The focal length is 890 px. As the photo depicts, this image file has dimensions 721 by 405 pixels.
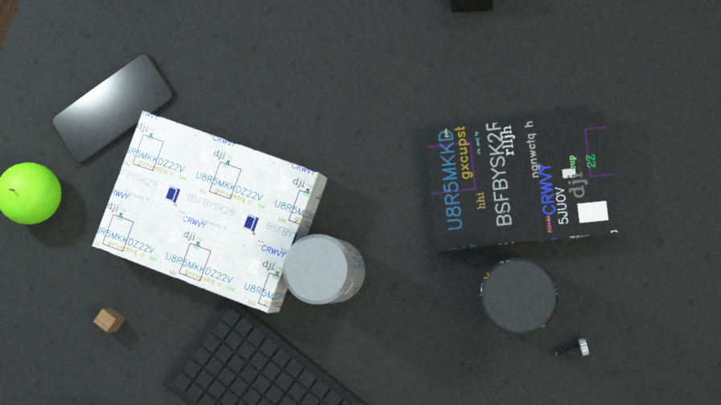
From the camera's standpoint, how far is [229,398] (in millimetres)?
1032

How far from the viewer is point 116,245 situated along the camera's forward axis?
1026mm

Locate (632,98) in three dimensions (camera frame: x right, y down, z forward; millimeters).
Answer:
(310, -119, 1016)

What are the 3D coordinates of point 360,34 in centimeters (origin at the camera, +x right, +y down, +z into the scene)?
(0.0, -20.2, 106.9)

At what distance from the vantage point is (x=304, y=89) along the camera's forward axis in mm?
1072

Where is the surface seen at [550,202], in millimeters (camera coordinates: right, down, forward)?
(210, 0, 989)

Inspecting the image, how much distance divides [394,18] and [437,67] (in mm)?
79

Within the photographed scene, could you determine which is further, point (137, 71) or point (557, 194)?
point (137, 71)

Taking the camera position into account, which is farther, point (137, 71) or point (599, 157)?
point (137, 71)

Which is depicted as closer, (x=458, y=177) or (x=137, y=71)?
(x=458, y=177)

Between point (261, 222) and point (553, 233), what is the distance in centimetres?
32.4

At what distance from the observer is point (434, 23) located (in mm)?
1057

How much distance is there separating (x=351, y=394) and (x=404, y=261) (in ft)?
0.537

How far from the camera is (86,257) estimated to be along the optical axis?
1091mm

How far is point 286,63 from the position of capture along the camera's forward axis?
3.539 feet

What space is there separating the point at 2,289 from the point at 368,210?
46.4 centimetres

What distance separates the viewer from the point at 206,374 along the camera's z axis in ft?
3.408

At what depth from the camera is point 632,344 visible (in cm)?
99.0

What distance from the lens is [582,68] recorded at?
1027mm

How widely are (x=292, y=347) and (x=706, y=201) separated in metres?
0.495

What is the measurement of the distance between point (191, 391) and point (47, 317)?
0.210 metres
